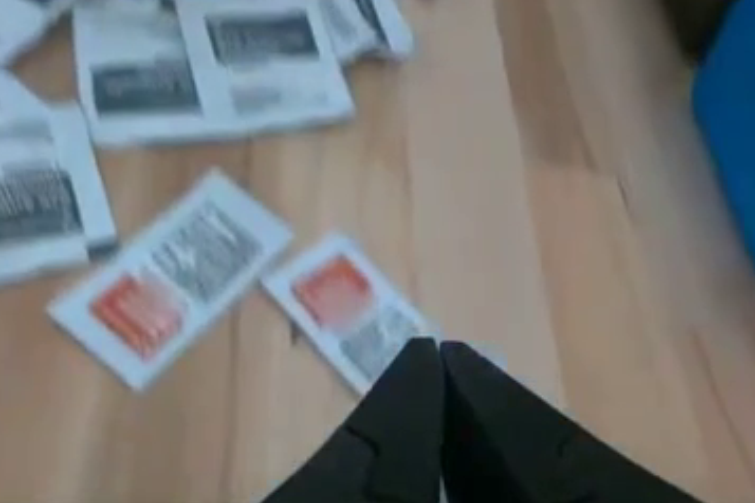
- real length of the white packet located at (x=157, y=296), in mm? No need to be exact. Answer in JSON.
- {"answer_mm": 65}
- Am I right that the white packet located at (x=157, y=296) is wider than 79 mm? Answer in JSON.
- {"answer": false}
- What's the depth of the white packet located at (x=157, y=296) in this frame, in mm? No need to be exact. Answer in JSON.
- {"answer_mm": 190}
